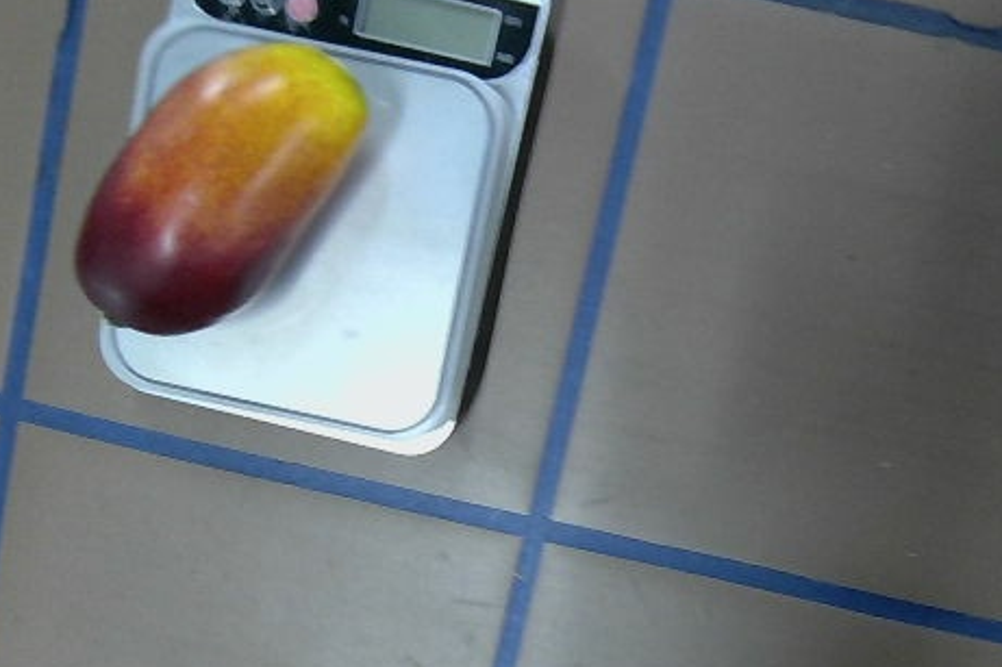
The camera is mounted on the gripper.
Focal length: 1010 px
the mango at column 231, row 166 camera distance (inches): 13.5
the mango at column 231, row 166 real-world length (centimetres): 12.1
